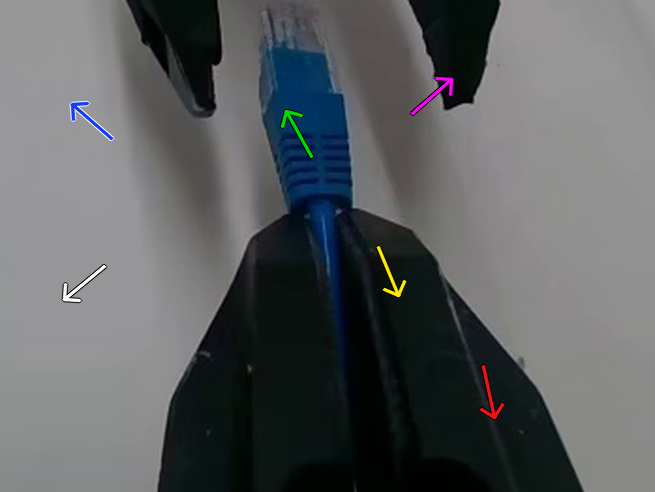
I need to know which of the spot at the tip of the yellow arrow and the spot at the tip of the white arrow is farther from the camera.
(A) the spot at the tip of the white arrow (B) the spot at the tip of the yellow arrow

(A) the spot at the tip of the white arrow

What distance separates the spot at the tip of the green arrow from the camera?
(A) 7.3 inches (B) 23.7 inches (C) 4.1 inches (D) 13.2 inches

(C) 4.1 inches

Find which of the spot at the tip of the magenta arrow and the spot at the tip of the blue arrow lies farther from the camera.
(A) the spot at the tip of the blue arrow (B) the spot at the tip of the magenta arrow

(A) the spot at the tip of the blue arrow

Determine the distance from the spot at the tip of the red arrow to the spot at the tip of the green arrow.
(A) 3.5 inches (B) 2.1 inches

(B) 2.1 inches

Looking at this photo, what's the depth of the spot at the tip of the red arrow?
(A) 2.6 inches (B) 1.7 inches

(A) 2.6 inches

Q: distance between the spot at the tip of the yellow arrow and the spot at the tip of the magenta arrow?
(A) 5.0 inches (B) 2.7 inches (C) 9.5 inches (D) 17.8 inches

(B) 2.7 inches

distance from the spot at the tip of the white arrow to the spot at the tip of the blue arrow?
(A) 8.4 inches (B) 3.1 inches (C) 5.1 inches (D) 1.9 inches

(D) 1.9 inches

